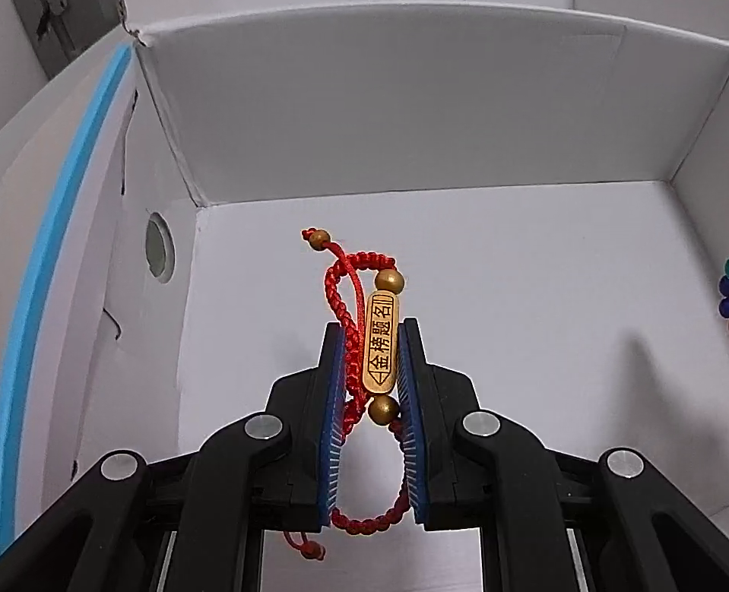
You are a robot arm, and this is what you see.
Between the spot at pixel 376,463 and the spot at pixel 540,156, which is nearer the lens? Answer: the spot at pixel 376,463
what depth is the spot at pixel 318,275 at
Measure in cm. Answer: about 24.4 cm
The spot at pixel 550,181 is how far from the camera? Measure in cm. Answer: about 27.2 cm
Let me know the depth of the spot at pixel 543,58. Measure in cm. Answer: about 19.3 cm
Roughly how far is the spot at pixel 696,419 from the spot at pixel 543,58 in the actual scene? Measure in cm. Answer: about 20.6 cm
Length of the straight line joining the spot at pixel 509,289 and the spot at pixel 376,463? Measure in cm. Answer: about 11.3 cm
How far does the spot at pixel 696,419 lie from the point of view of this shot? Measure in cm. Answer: about 19.8 cm
